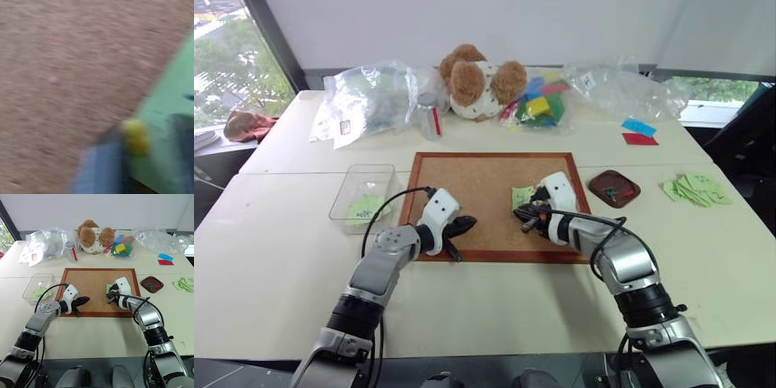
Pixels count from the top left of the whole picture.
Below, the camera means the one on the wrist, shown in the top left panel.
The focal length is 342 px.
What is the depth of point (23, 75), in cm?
13.9
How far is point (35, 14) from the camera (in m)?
0.156
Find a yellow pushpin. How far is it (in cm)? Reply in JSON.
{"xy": [136, 137], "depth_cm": 10.8}
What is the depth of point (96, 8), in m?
0.150
